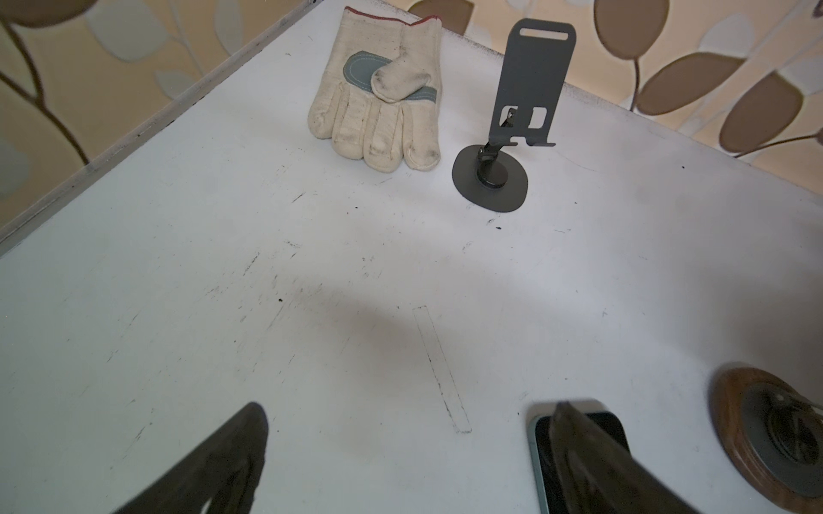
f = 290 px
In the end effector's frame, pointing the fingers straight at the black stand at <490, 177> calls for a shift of 8.3 centimetres right and 2.1 centimetres up.
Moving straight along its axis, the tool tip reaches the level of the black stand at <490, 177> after 23.7 centimetres.
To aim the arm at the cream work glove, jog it 3.6 centimetres left and 8.5 centimetres up.
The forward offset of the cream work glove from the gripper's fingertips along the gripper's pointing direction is 27.8 centimetres.
